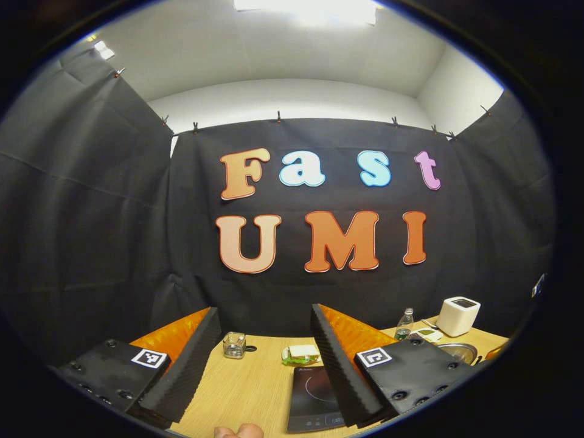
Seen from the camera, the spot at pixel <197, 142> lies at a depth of 1.02 m.
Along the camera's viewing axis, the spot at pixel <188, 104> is 1.68 m out.
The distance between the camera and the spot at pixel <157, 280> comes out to 0.67 m.
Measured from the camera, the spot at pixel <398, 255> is 0.84 m away.
